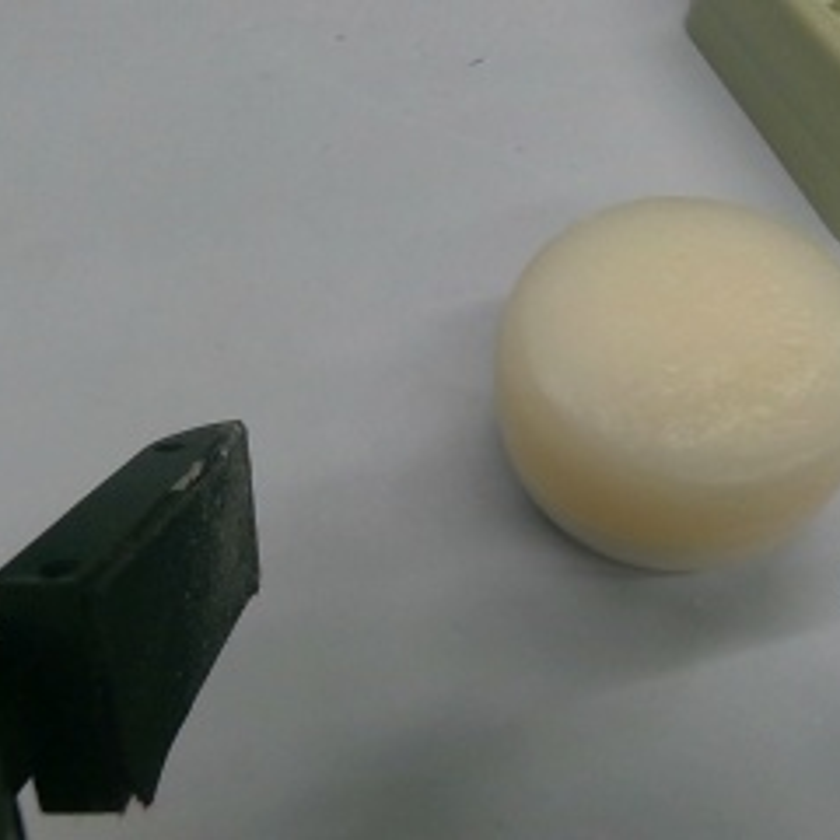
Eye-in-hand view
The photo places the round cream soap bar at a depth of twelve centimetres.
For the round cream soap bar, the width is seven centimetres.
